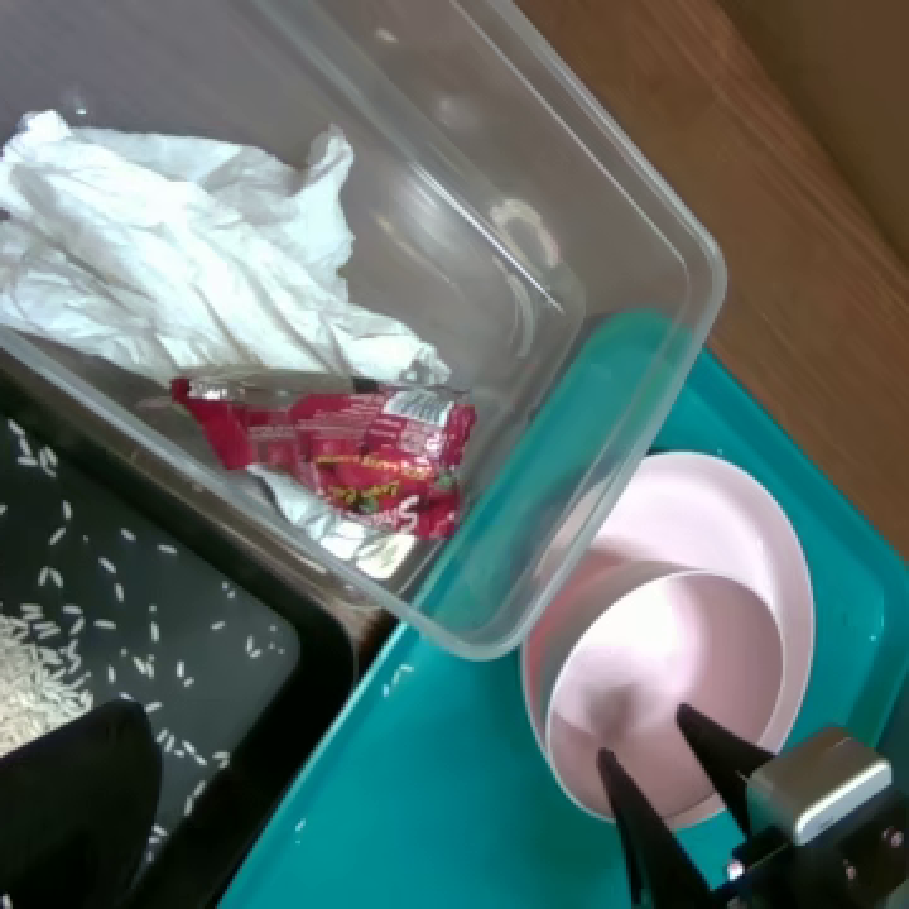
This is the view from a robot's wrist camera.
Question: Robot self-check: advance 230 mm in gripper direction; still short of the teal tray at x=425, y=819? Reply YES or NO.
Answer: NO

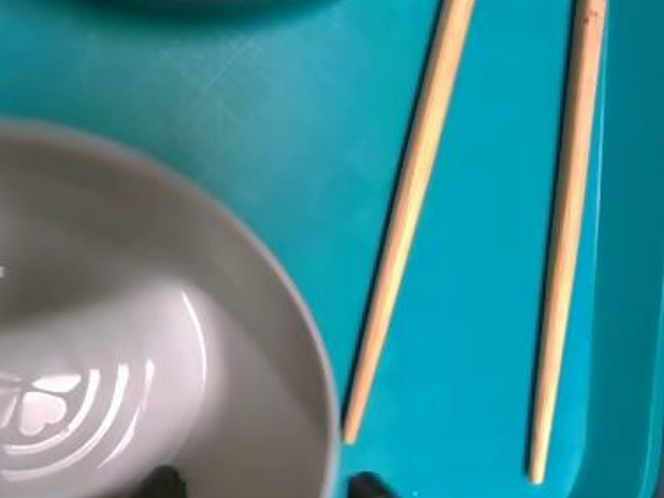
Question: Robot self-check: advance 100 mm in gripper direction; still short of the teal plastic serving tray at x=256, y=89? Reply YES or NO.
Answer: NO

